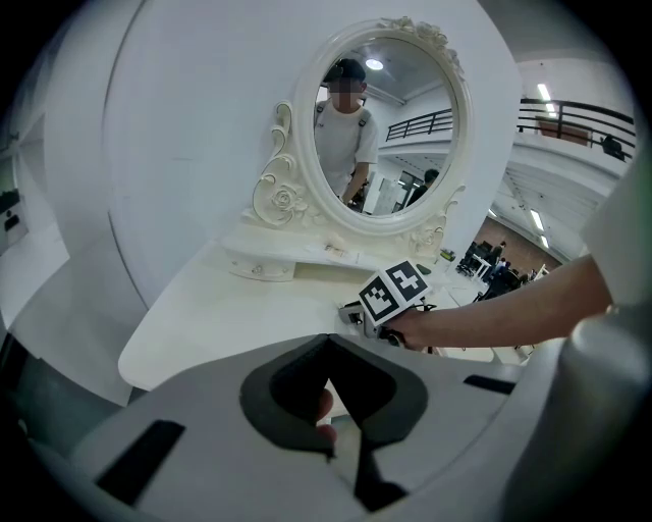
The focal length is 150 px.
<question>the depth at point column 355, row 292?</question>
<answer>Measured from the camera, point column 355, row 292 is 43.6 cm away.</answer>
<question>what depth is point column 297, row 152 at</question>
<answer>Point column 297, row 152 has a depth from the camera of 31.5 cm.</answer>
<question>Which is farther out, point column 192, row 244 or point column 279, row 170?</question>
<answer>Checking point column 192, row 244 against point column 279, row 170, the farther from the camera turns out to be point column 192, row 244.</answer>
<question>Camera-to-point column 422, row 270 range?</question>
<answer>Looking through the camera, point column 422, row 270 is about 45.6 cm away.</answer>
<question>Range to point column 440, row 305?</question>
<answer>Measured from the camera, point column 440, row 305 is 49.2 cm away.</answer>
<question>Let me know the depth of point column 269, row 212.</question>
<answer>Looking through the camera, point column 269, row 212 is about 39.2 cm away.</answer>
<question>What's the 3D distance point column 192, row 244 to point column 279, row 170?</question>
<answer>The vector from point column 192, row 244 to point column 279, row 170 has a length of 39.9 cm.</answer>
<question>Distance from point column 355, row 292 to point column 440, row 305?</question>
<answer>The direct distance between point column 440, row 305 and point column 355, row 292 works out to 36.2 cm.</answer>
